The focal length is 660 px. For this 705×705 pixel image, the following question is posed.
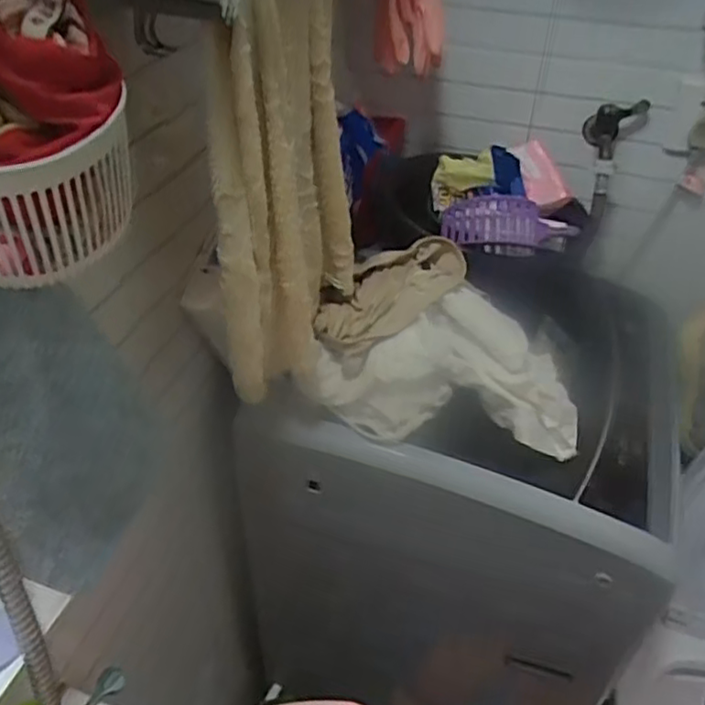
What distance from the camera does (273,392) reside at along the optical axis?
0.718m

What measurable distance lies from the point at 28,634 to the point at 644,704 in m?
1.023

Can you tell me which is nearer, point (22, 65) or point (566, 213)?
point (22, 65)

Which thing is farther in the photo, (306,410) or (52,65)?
(306,410)

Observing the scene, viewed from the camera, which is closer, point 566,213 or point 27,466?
point 27,466

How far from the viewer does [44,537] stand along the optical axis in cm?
51.3

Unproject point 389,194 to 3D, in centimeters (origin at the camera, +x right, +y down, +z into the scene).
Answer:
(4.7, -19.9, 83.8)

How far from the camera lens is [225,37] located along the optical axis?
0.430 m

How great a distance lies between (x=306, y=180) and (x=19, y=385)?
0.304 m

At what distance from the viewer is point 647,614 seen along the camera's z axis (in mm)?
742

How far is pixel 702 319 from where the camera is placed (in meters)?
1.020

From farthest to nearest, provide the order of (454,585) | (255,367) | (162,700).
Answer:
(162,700)
(454,585)
(255,367)

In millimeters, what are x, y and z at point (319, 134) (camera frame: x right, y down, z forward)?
(-31, -200, 609)

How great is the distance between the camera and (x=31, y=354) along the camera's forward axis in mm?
445

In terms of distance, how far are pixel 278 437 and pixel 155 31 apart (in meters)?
0.409

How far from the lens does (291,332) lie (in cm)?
60.6

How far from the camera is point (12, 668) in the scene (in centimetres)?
38.4

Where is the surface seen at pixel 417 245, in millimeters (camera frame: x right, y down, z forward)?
(75, -123, 768)

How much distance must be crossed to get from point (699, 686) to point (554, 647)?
40.4 centimetres

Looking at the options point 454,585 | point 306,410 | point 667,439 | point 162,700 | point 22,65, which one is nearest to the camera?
point 22,65

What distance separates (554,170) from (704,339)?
379 millimetres

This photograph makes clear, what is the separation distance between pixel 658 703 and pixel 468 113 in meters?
0.985

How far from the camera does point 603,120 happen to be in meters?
0.925
